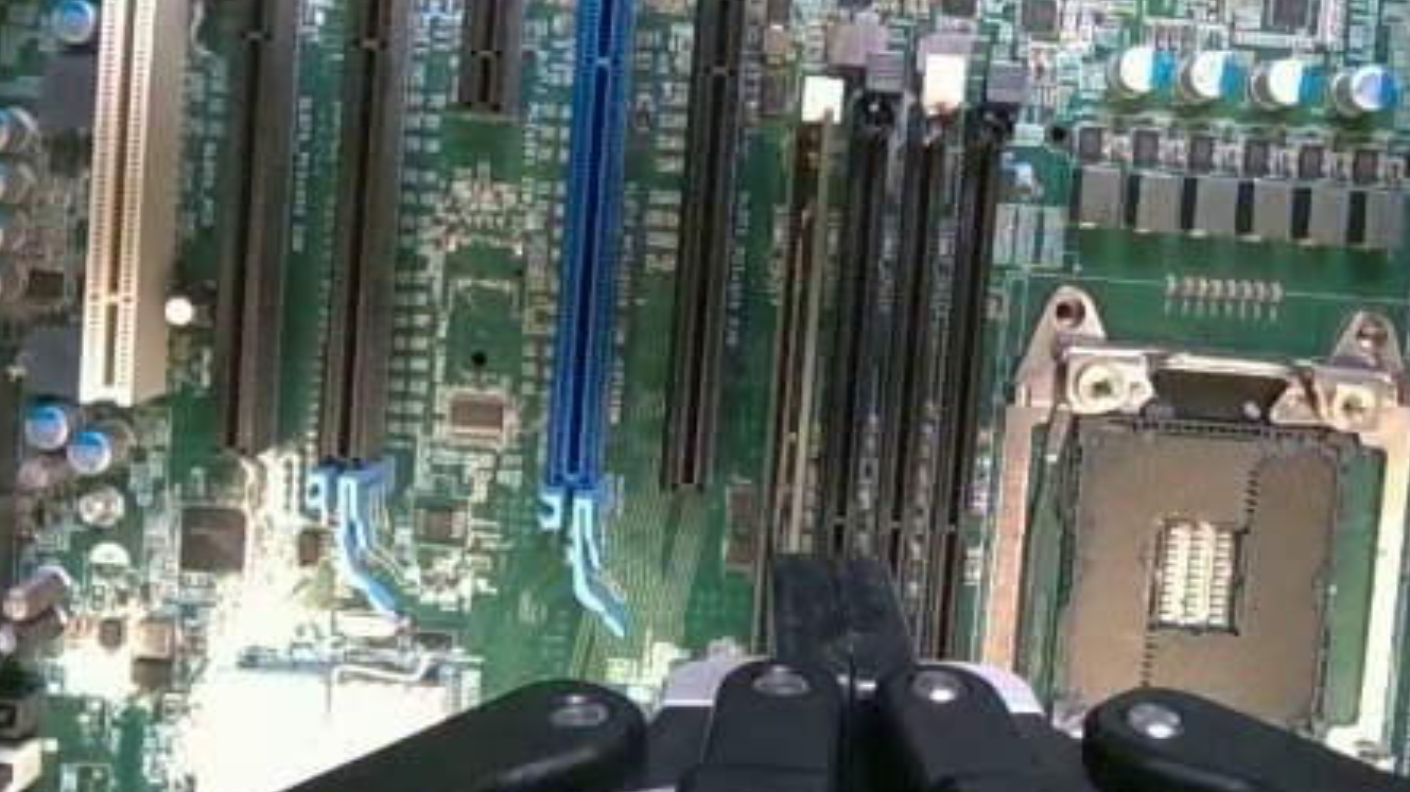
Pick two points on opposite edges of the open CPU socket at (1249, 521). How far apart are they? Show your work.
Physical span ~ 7.5 cm
Endpoints: (1006, 496), (1401, 538)
Apparent span = sqrt((1401 - 1006)**2 + (538 - 496)**2) = 397 px
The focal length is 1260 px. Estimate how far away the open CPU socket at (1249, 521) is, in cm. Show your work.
Distance = focal length * physical span / apparent span = 1260 * 7.5 / 397 = 23.8 cm
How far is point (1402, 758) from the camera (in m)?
0.233
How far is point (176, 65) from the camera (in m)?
0.221
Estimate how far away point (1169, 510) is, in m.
0.229
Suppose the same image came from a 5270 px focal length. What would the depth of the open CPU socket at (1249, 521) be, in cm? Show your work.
Distance = focal length * physical span / apparent span = 5270 * 7.5 / 397 = 99.6 cm
